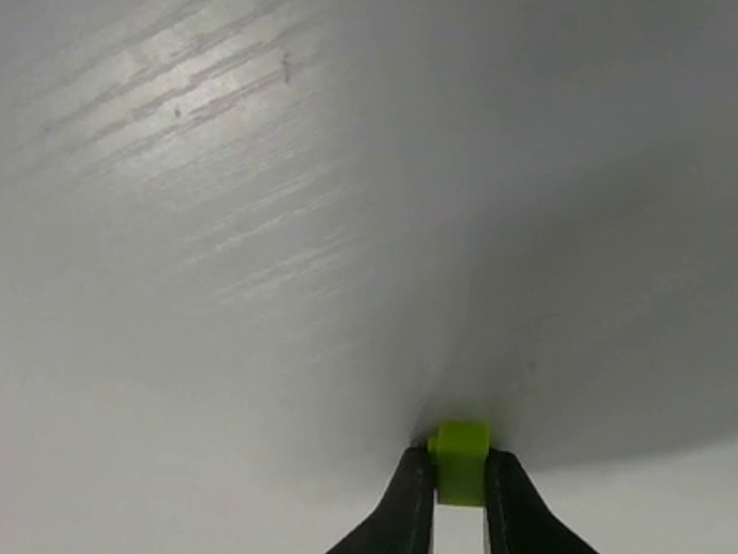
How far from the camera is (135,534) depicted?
0.164 meters

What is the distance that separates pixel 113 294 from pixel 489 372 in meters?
0.065

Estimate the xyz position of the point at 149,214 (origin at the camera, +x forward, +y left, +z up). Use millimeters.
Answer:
(122, 33, 9)

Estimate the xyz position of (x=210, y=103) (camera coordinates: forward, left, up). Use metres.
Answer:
(0.112, 0.022, 0.024)

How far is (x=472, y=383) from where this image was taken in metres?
0.135

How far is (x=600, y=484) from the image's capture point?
0.484 feet

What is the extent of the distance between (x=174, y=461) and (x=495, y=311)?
0.072 meters

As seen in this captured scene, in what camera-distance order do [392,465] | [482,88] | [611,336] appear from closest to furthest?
[482,88] → [611,336] → [392,465]

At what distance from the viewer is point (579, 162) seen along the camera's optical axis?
4.38 inches

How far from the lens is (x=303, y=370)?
136 mm

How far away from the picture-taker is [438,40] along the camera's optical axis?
0.104m

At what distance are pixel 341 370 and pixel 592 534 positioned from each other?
7.0 cm

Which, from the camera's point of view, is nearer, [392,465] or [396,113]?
[396,113]

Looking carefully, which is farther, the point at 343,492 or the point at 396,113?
the point at 343,492

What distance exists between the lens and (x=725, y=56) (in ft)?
0.331

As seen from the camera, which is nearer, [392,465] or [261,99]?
[261,99]

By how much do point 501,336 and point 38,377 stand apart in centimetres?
8.3

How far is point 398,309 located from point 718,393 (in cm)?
6.3

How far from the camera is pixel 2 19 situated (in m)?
0.108

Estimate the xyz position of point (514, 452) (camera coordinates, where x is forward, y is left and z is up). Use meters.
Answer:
(0.144, -0.029, -0.035)

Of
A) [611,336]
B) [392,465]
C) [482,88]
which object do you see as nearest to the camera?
[482,88]

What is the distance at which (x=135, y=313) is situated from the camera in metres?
0.132

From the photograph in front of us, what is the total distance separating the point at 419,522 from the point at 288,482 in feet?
0.184
